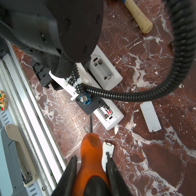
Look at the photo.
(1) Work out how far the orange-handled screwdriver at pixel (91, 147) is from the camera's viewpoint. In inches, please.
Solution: Approximately 3.6 inches.
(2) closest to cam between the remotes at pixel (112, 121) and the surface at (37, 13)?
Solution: The surface at (37, 13).
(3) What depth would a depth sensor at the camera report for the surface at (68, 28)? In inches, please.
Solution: Approximately 2.9 inches.
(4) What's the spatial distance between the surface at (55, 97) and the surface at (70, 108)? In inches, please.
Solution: Approximately 2.0 inches.
